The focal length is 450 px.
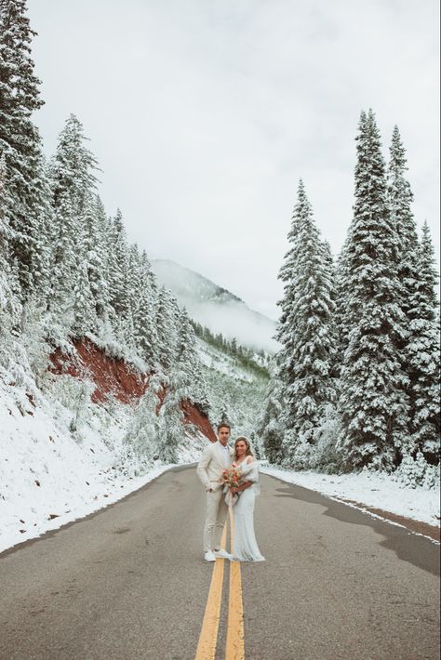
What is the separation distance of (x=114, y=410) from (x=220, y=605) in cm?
3355

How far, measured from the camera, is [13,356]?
17031 mm

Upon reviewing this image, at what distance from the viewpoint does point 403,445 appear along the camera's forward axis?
64.8 ft

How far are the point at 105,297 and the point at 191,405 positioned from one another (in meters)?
31.0

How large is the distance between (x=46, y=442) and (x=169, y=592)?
11.9 metres

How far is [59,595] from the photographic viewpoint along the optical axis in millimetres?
5199

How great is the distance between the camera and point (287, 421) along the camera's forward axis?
27828mm

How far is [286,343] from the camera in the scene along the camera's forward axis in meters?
28.7

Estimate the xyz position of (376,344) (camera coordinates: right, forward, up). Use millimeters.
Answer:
(7285, 20875, -674)

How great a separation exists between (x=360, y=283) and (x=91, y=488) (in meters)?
15.4

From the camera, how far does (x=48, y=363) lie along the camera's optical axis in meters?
21.5

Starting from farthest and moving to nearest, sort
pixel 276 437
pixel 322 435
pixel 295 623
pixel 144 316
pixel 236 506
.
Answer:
pixel 144 316, pixel 276 437, pixel 322 435, pixel 236 506, pixel 295 623

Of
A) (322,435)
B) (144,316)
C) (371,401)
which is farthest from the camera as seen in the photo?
(144,316)

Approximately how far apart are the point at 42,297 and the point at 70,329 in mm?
7773

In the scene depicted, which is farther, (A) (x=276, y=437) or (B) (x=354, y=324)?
(A) (x=276, y=437)

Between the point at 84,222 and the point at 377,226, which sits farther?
the point at 84,222

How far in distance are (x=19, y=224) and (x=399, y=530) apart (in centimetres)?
1920

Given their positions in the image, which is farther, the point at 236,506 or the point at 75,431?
the point at 75,431

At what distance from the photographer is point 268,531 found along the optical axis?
916cm

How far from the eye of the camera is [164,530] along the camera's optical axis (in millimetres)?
9227

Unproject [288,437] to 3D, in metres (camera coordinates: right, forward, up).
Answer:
(4.08, 26.66, -6.41)

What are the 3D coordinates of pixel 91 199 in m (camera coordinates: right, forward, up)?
(-11.50, 39.84, 11.66)

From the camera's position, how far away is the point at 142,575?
6.02 metres
